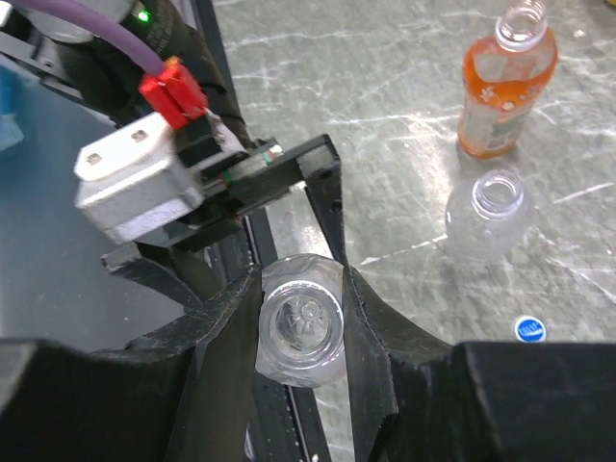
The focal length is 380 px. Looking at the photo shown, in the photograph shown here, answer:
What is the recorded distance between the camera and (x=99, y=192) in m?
0.138

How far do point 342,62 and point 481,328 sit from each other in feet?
1.276

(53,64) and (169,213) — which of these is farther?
(53,64)

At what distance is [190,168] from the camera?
5.88 inches

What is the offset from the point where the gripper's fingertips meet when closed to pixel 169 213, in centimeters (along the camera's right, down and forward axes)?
(-5.3, -2.5, 0.1)

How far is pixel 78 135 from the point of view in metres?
0.647

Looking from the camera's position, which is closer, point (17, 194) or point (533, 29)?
point (533, 29)

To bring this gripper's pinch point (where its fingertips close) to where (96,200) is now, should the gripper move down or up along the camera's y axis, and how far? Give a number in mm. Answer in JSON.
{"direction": "up", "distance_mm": 29}

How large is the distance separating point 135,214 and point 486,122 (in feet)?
1.037

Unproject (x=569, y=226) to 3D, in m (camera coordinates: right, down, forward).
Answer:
(0.279, -0.002, 0.412)

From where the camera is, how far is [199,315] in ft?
0.307

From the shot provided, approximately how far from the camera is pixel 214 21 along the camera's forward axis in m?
0.602

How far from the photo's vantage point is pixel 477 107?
323 mm

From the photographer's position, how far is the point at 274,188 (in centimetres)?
22.6

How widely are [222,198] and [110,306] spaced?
17.28 inches

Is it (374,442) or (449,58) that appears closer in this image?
(374,442)

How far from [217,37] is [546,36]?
19.33 inches

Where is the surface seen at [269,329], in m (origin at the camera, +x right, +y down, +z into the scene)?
(-0.017, 0.039, 0.146)

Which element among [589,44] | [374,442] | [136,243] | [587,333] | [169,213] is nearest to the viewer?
[374,442]

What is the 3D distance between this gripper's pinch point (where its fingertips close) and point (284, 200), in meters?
0.372

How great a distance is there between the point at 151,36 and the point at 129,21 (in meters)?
0.015

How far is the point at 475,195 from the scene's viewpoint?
0.851 ft

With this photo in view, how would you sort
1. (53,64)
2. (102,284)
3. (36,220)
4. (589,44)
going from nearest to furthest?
(53,64)
(589,44)
(102,284)
(36,220)

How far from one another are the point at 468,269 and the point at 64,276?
1.997ft

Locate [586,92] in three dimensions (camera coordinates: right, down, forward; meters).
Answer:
(0.311, -0.156, 0.428)

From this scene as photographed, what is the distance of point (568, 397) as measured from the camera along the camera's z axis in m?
0.030

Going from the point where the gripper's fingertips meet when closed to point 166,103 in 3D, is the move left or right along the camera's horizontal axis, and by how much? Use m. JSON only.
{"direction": "left", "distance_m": 0.048}
